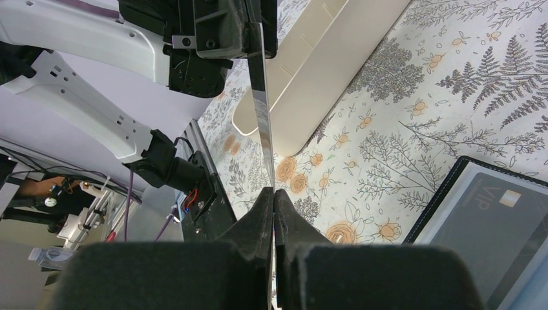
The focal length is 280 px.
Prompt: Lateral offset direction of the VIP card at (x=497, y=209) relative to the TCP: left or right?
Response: Right

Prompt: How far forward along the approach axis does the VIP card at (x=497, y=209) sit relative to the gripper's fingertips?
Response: Roughly 15 millimetres

